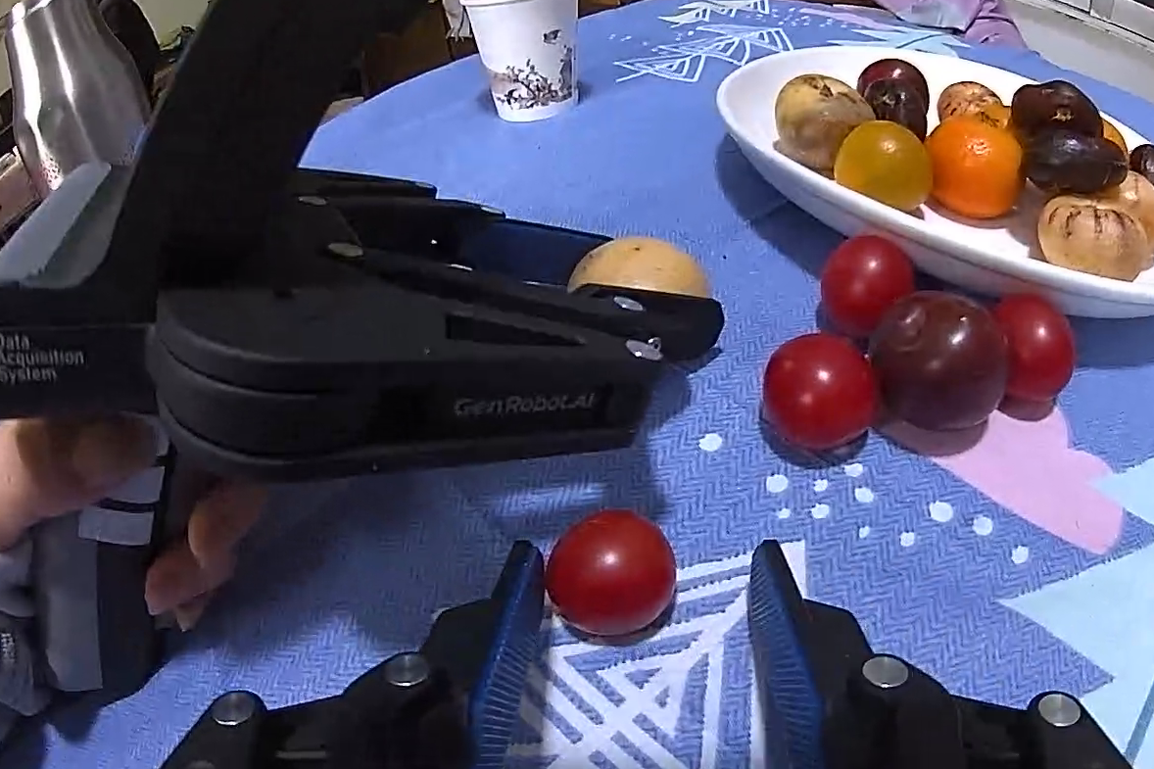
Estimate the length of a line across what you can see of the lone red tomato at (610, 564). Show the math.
Real span ≈ 2.8 cm
Edge pixels: (610, 509), (610, 639)
Apparent span = 639 - 509 = 130 px
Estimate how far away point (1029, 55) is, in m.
0.40
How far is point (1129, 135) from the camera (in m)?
0.24
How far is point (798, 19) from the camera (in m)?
0.47
